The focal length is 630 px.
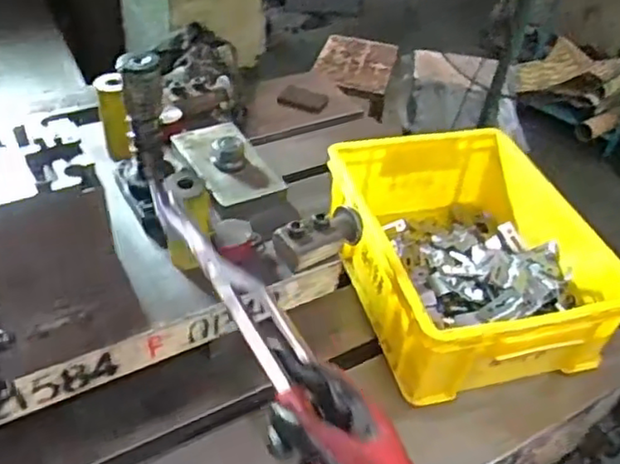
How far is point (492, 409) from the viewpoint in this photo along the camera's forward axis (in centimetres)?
71.7

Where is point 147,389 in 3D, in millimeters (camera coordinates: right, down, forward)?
(-171, 167, 668)

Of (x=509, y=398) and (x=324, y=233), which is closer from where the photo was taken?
(x=324, y=233)

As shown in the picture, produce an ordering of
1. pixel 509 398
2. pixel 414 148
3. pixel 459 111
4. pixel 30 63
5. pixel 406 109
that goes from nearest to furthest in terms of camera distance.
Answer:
pixel 509 398, pixel 414 148, pixel 30 63, pixel 459 111, pixel 406 109

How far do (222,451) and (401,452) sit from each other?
0.857 ft

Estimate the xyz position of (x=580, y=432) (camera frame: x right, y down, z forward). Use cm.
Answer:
(33.6, 24.9, 78.9)

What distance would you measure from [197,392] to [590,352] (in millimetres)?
454

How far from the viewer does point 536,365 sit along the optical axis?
726 millimetres

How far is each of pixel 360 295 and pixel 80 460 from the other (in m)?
0.37

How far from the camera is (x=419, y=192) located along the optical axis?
36.46 inches

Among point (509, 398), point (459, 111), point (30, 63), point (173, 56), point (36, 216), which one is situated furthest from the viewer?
point (459, 111)

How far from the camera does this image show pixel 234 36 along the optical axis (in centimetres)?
109.7

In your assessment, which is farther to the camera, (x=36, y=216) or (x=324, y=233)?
(x=324, y=233)

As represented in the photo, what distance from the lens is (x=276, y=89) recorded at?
1.18 m

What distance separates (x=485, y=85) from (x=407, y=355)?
4.753ft

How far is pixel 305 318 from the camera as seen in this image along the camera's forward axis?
2.724 ft

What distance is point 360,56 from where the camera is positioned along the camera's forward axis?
2066mm

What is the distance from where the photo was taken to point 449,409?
0.71m

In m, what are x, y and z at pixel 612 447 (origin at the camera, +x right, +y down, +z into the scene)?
(0.381, 0.271, 0.799)

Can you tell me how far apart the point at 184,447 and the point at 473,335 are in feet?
1.00

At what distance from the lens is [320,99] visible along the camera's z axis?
3.839ft

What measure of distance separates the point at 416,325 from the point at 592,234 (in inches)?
10.35

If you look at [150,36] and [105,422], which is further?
[150,36]
